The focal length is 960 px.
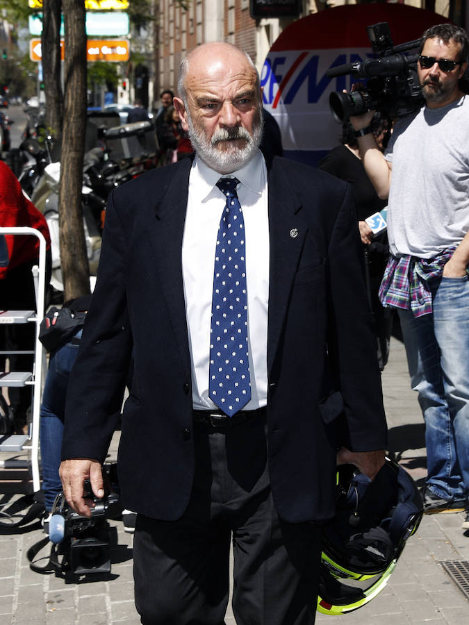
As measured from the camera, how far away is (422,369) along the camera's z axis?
492 cm

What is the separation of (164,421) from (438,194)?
2409 mm

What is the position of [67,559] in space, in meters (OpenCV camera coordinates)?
(-0.75, 1.10, 4.29)

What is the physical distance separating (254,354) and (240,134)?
0.61 meters

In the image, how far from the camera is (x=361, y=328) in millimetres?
2711

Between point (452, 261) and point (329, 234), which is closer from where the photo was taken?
point (329, 234)

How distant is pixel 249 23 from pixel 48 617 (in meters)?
28.1

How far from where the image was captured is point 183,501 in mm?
2602

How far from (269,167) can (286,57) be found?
263 inches

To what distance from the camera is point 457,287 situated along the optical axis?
4.58 metres

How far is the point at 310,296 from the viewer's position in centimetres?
263

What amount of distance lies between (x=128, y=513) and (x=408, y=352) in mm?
1659

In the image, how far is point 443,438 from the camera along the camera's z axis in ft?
16.1

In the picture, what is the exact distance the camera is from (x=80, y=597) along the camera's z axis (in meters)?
4.14

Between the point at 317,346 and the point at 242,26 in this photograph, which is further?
the point at 242,26

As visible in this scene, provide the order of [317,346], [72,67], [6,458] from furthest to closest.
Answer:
[72,67]
[6,458]
[317,346]

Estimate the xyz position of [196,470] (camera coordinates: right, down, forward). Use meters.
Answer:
(-0.11, 0.44, 2.64)

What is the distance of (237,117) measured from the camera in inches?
105

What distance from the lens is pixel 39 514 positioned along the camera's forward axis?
492 centimetres

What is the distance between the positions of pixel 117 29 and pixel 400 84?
24.8 m

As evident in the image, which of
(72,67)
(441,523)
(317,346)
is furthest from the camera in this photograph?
(72,67)

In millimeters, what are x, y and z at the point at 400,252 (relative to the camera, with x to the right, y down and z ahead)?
(825, -299, 4770)
